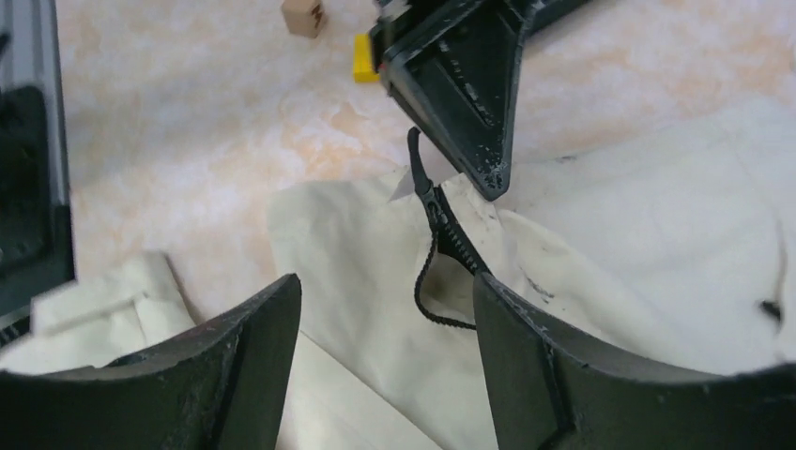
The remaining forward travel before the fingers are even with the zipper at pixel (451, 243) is 5.7cm.
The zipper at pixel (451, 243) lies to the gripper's right.
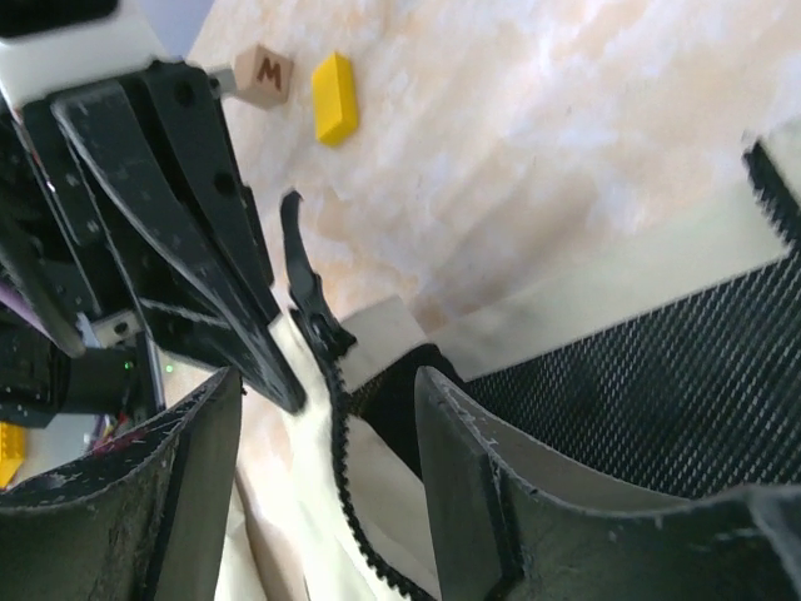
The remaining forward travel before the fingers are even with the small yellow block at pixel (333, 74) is 23.0cm.
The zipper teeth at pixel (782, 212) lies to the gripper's right.
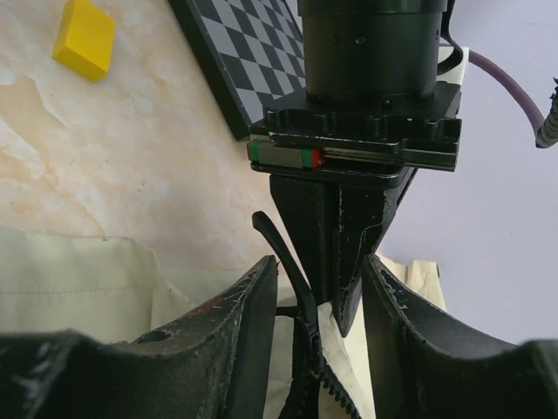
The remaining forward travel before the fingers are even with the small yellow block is 13.2cm.
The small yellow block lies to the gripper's left.
